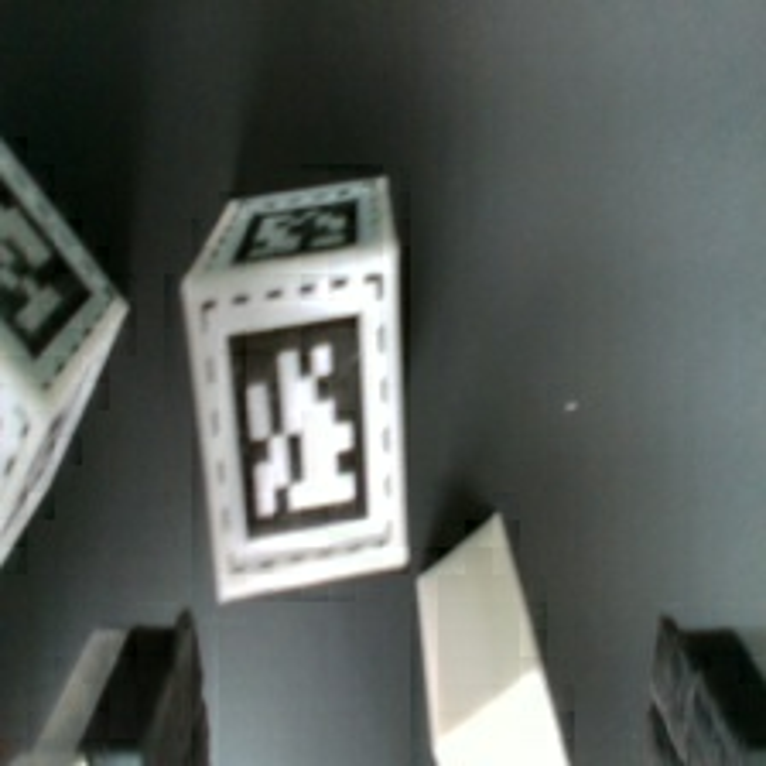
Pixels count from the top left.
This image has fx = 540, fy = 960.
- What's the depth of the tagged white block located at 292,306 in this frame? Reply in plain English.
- The tagged white block located at 292,306 sits 0.080 m from the camera.
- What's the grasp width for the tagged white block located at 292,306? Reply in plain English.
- The width of the tagged white block located at 292,306 is 0.031 m.
